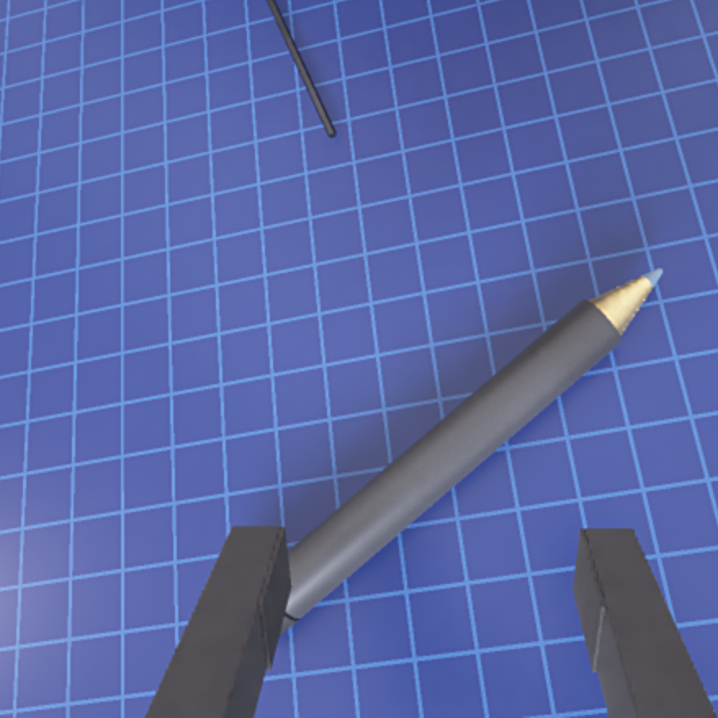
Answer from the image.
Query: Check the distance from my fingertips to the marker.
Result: around 4.3 cm
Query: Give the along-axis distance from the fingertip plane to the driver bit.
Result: around 14.9 cm
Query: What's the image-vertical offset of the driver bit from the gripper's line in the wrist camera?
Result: up by 8.6 cm
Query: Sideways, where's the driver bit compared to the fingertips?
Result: left by 4.8 cm
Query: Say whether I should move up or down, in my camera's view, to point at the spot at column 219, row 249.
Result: up
